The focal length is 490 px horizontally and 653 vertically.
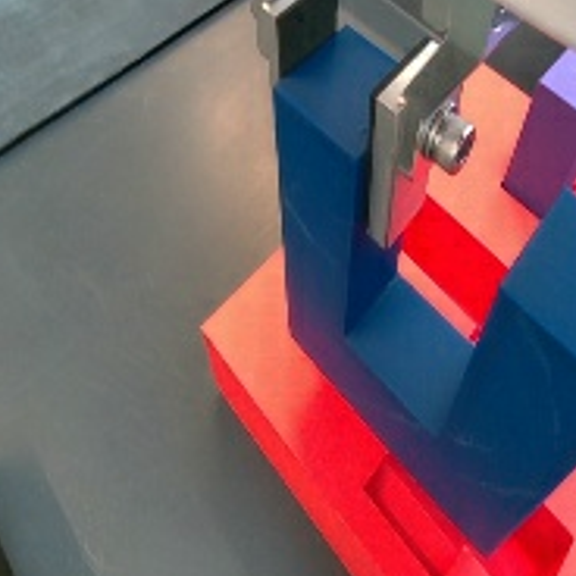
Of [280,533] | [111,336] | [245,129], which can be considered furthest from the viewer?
[245,129]

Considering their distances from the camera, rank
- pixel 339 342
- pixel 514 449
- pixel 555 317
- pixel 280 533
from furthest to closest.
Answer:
pixel 280 533, pixel 339 342, pixel 514 449, pixel 555 317

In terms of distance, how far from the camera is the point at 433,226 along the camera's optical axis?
28.0cm

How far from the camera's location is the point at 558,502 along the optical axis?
198mm

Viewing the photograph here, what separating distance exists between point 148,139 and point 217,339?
181 mm

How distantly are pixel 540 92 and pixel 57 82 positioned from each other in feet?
1.10

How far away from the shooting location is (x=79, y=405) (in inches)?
11.13

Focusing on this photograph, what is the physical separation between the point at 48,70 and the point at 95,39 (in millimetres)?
40

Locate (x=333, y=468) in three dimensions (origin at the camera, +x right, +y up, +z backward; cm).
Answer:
(2.0, -5.7, -20.9)

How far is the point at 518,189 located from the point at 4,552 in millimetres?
304

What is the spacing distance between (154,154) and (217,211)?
64 mm

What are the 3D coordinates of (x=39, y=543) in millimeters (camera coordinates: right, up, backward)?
(-124, -96, -253)

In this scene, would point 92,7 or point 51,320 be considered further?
point 92,7

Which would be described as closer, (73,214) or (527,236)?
(527,236)

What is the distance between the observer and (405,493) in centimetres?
23.5

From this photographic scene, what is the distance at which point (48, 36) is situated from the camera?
1.224ft

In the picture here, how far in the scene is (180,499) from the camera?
25.9 cm

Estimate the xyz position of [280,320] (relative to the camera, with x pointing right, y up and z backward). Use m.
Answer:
(-0.003, -0.012, -0.240)

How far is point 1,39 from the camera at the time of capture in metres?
0.36

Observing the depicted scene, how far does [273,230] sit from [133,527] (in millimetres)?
158

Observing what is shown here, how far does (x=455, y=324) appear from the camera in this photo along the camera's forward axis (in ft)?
0.77

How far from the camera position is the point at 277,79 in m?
0.14
